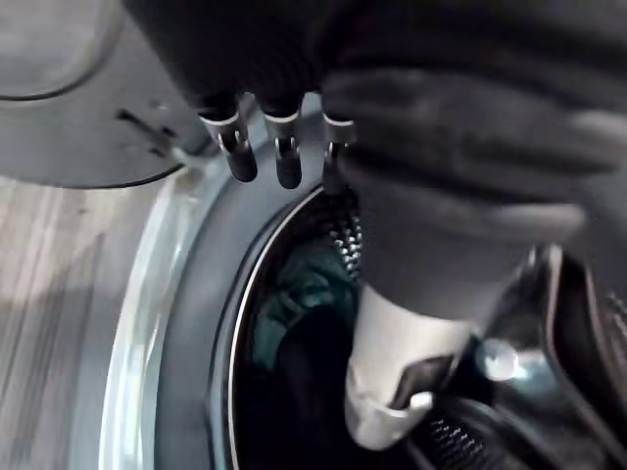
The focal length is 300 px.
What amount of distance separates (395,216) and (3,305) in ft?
1.753

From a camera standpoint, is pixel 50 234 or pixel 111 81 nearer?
pixel 111 81

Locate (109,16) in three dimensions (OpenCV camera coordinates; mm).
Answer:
(-82, -88, 115)

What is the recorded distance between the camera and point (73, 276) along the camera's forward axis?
17.21 inches

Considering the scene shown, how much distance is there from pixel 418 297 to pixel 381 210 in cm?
2.4

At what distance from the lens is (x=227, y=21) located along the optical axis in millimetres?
50

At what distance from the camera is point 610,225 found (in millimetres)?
78

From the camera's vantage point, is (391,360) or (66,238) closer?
(391,360)

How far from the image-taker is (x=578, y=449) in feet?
0.583

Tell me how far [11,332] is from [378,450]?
462mm

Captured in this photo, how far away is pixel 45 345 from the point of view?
0.390 m

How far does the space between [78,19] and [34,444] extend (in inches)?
18.52

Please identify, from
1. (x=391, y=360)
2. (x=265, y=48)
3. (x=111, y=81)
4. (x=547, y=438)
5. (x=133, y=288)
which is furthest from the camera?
(x=133, y=288)

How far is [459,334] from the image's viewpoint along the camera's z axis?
0.076 m

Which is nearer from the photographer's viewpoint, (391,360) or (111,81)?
(391,360)

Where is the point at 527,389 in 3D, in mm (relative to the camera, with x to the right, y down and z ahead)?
(142, 101, 204)

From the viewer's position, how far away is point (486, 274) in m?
0.063

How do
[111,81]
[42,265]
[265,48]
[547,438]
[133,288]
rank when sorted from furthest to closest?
[42,265] → [133,288] → [547,438] → [111,81] → [265,48]

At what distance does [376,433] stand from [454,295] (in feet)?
0.211

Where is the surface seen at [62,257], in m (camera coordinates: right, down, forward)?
(-0.382, 0.021, 0.438)

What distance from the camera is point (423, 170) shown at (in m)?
0.054

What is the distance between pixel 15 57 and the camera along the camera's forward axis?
126 millimetres

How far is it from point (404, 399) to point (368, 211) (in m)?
0.062
